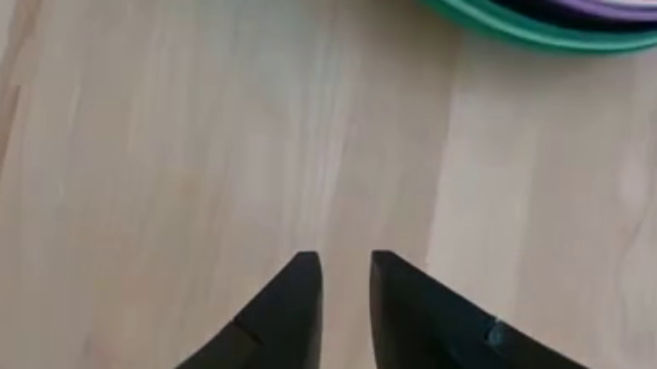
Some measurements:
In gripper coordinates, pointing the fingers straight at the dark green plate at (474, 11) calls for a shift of 6.1 centimetres to the right and 4.2 centimetres up.
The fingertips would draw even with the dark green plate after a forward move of 12.6 centimetres.
